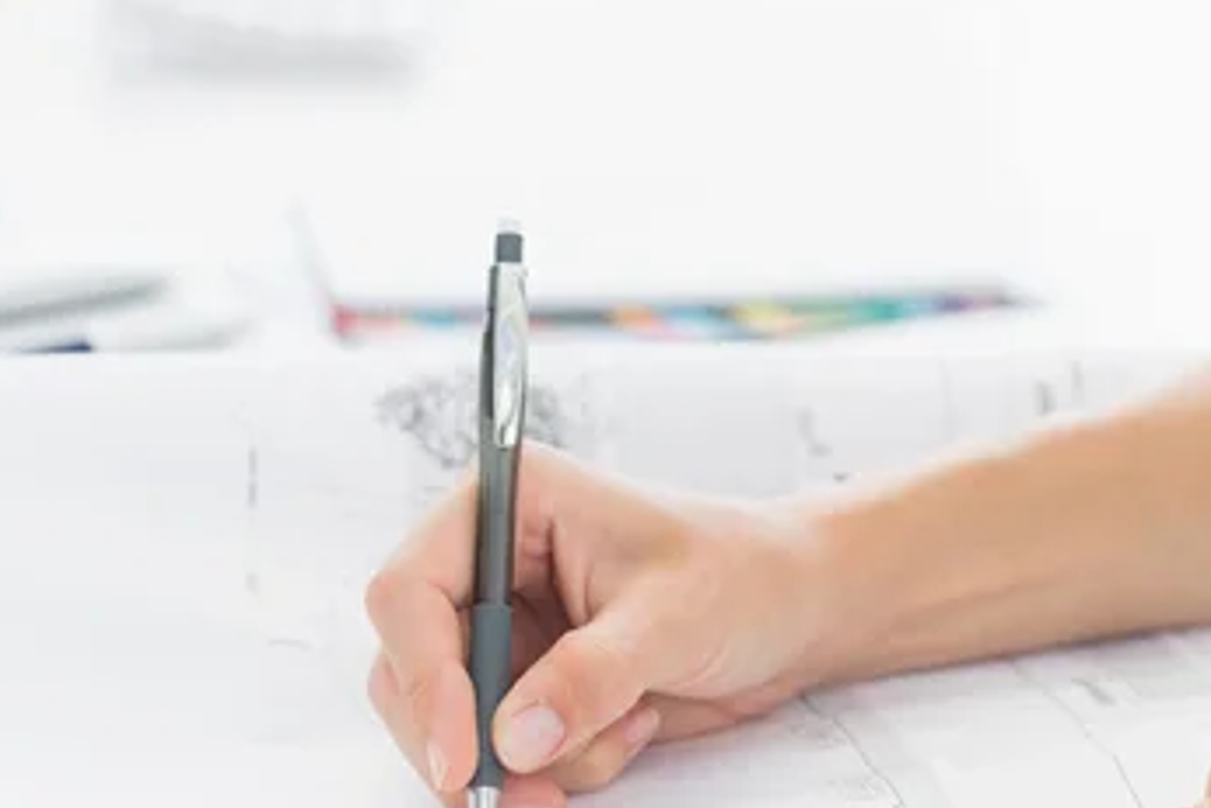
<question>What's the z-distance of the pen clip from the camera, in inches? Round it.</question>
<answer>41 in</answer>
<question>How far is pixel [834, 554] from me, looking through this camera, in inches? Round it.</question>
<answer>46 in</answer>
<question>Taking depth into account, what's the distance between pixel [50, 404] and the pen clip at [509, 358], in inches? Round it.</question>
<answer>8 in</answer>
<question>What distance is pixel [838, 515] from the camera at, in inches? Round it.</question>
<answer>46 in</answer>
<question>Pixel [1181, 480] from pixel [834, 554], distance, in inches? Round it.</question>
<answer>4 in</answer>
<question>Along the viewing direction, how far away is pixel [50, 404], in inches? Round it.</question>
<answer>48 in</answer>
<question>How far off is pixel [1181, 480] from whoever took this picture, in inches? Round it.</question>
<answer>48 in</answer>
